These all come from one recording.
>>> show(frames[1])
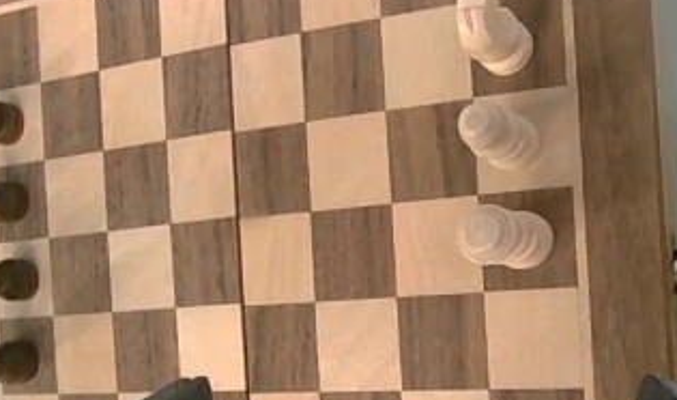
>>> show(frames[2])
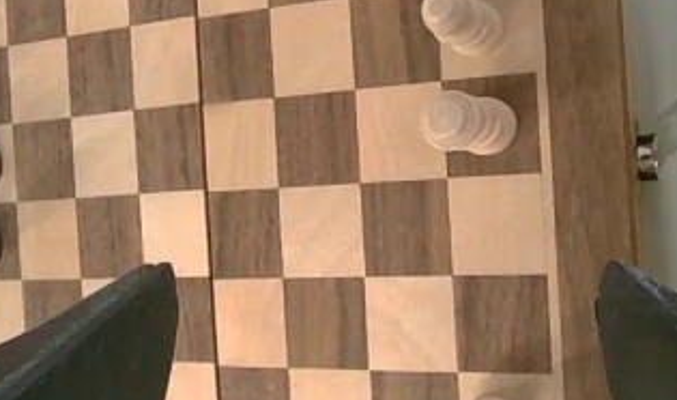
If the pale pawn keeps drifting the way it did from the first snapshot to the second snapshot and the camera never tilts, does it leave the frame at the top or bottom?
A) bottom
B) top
B
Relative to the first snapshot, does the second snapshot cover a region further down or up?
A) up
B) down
B
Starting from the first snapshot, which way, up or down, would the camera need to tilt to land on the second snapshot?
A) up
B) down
B
